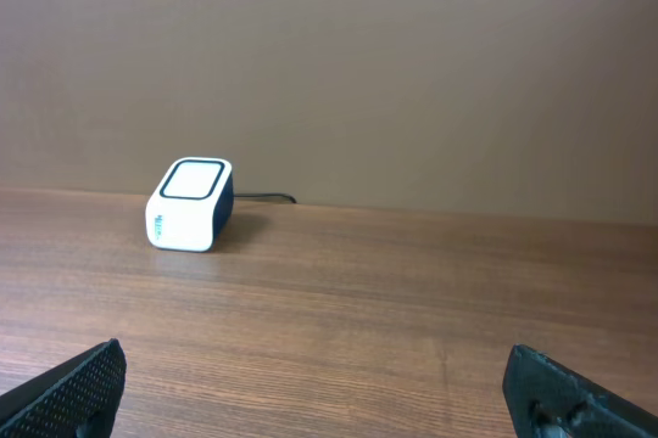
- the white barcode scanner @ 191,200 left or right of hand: Left.
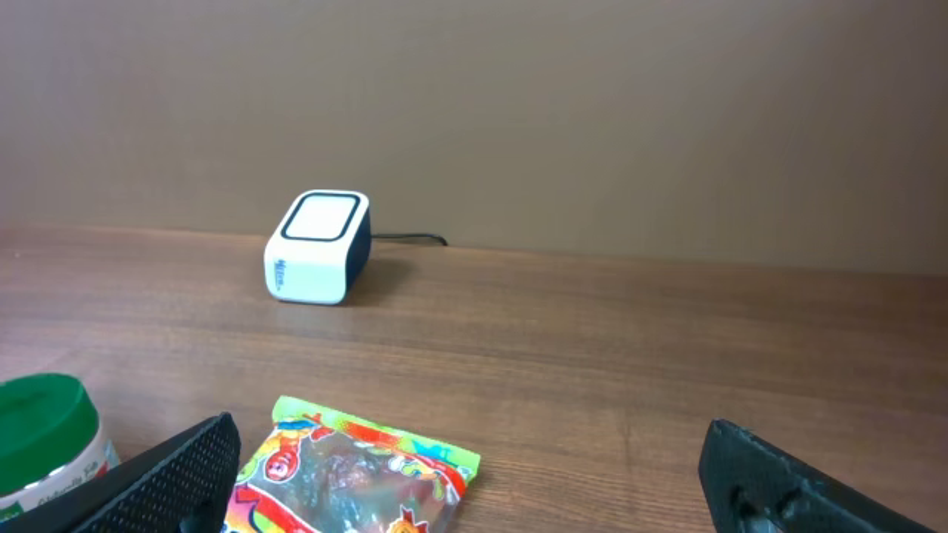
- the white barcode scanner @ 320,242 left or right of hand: Left.
